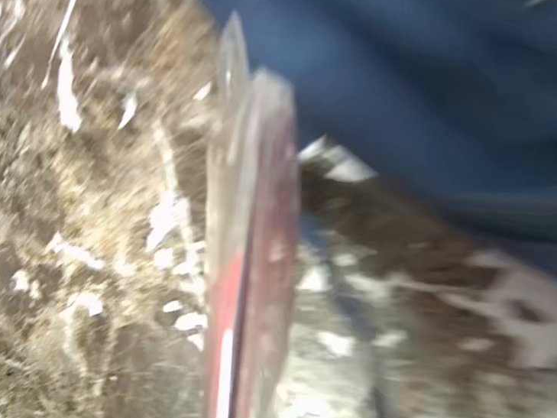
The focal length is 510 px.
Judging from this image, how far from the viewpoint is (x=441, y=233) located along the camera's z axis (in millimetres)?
179

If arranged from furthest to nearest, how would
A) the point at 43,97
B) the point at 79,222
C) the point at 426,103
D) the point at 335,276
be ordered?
the point at 43,97 > the point at 79,222 > the point at 335,276 > the point at 426,103

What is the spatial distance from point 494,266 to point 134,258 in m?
0.155

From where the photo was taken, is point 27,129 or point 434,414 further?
point 27,129

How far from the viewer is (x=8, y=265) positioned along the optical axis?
0.948 feet

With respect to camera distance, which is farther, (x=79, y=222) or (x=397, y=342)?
(x=79, y=222)

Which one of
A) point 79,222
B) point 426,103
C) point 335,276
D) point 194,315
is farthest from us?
point 79,222

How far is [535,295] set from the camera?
0.539 ft

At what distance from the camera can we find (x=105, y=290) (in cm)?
24.9

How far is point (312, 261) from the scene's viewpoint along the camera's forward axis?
199 millimetres

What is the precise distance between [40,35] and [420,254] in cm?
24.5

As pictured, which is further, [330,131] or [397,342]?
[397,342]

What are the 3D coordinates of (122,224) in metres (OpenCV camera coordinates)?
(-0.078, 0.008, 0.247)

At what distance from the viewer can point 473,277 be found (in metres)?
0.173

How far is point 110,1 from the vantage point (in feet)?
0.876

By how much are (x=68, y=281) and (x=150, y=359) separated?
6.8 centimetres

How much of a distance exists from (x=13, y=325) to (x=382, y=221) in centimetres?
22.0

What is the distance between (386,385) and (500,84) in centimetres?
10.4

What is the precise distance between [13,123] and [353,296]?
0.230 metres

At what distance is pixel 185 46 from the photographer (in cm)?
24.0

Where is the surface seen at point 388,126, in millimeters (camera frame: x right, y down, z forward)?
(26, -18, 130)

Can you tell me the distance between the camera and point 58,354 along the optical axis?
0.858ft

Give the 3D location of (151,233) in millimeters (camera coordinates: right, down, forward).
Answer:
(-61, 11, 238)
